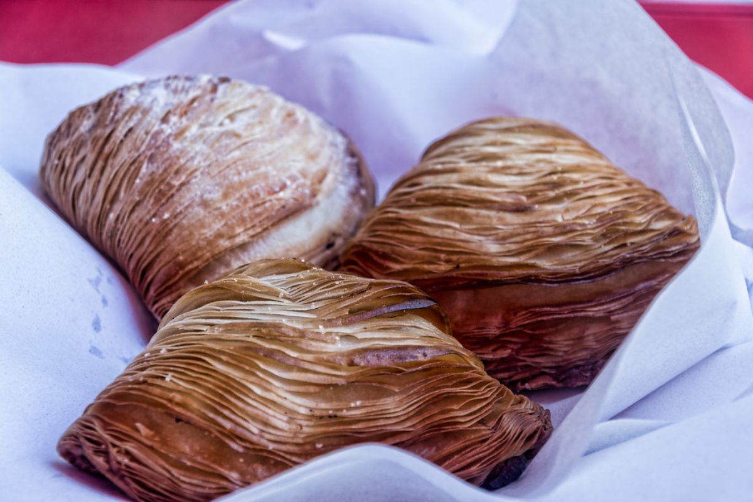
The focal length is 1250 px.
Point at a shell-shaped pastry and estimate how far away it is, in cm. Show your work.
Location: (526, 248)
Opposite edges: (372, 211), (664, 283)
Apparent size = √((664 - 372)² + (283 - 211)²) = 301 px
True size ≈ 9.3 cm
Depth = focal length · true size / apparent size = 1250 · 9.3 / 301 = 38.6 cm
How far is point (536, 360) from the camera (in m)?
0.387
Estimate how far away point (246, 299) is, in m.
0.343
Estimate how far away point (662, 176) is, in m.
0.456
